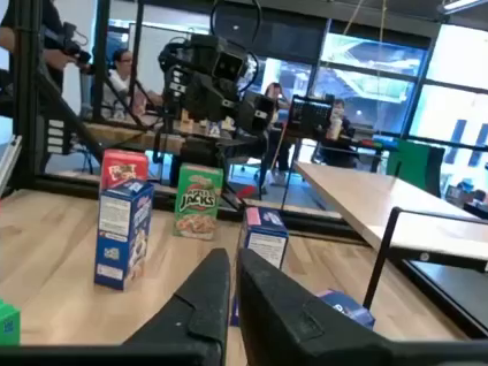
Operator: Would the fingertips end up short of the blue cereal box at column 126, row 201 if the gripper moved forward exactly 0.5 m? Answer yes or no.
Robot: no
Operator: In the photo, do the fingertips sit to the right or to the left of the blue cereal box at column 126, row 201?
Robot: right
